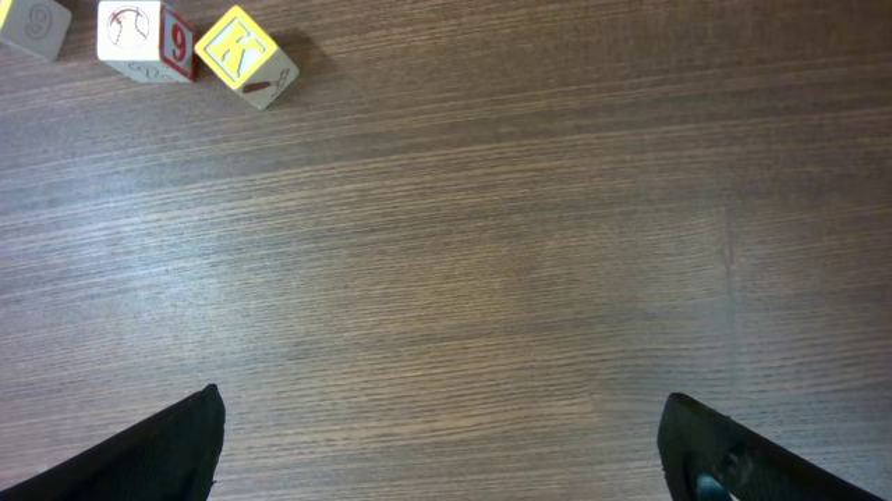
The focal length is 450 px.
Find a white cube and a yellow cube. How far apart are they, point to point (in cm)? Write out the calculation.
White cube: pixel (144, 34), depth: about 21.3 cm
Yellow cube: pixel (237, 49), depth: about 21.1 cm
Offset across the image: about 4.6 cm
Depth offset = 21.3 - 21.1 = 0.2 cm
Total distance = sqrt(offset across the image^2 + depth offset^2) = sqrt(4.6^2 + 0.2^2) = 4.6 cm
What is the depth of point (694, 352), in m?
0.233
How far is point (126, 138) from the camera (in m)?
0.244
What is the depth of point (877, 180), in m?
0.231
